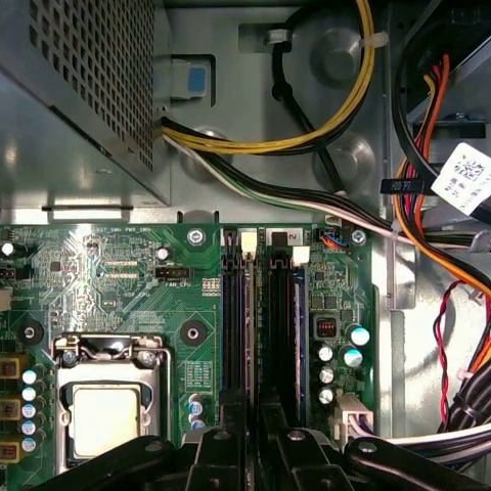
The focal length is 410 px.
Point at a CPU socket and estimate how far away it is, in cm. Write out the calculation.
Position in the image: (115, 383)
Edges: (57, 403), (168, 400)
Apparent size = sqrt((168 - 57)**2 + (403 - 400)**2) = 111 px
True size ~ 4.8 cm
Depth = focal length * true size / apparent size = 410 * 4.8 / 111 = 17.7 cm
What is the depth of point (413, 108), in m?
0.182
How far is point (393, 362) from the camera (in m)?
0.189
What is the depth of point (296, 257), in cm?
16.2
